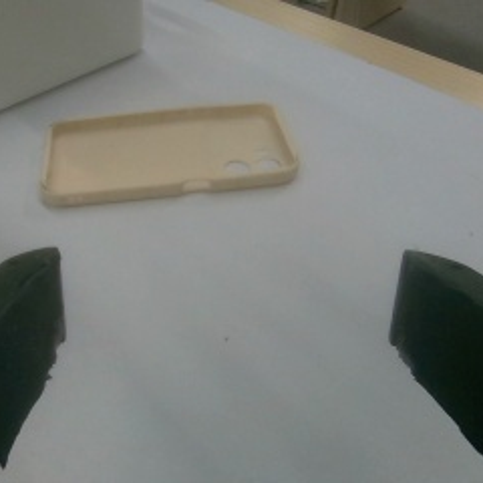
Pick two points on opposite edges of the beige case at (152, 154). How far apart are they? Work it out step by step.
Actual span ~ 16.7 cm
Edges: (44, 165), (288, 141)
Apparent span = sqrt((288 - 44)**2 + (165 - 141)**2) = 245 px
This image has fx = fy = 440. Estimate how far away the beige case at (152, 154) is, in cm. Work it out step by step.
Distance = focal length * actual span / apparent span = 440 * 16.7 / 245 = 30.0 cm
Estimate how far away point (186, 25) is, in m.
0.424
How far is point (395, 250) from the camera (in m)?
0.242
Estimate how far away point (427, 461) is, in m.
0.175
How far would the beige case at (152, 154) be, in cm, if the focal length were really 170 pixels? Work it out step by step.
Distance = focal length * actual span / apparent span = 170 * 16.7 / 245 = 11.6 cm
